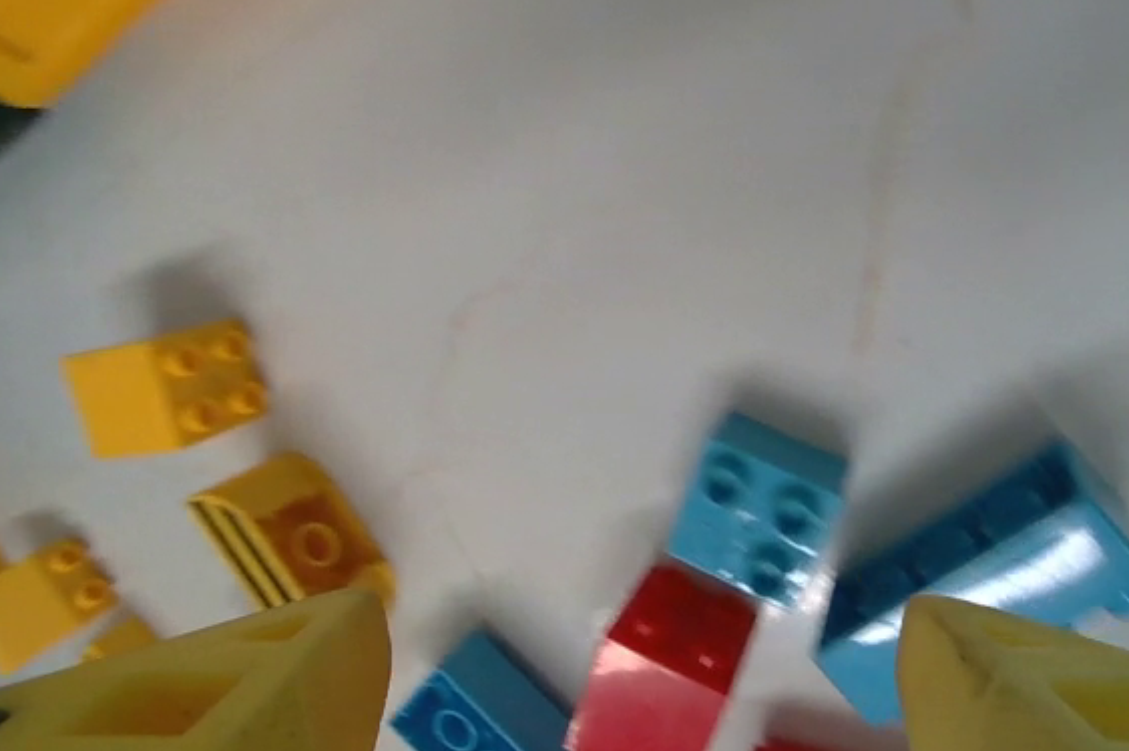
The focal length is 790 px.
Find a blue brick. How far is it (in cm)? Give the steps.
Pixel: (764, 498)
Opposite edges: (729, 583), (790, 439)
Size in pixels = √((790 − 729)² + (583 − 439)²) = 156 px
Actual size ≈ 3.5 cm
Depth = focal length × actual size ÷ size in pixels = 790 × 3.5 ÷ 156 = 17.7 cm
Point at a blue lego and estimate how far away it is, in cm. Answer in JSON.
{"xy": [479, 719], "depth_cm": 21.6}
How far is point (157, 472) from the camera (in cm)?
27.0
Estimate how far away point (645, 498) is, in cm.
20.3
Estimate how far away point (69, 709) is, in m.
0.065
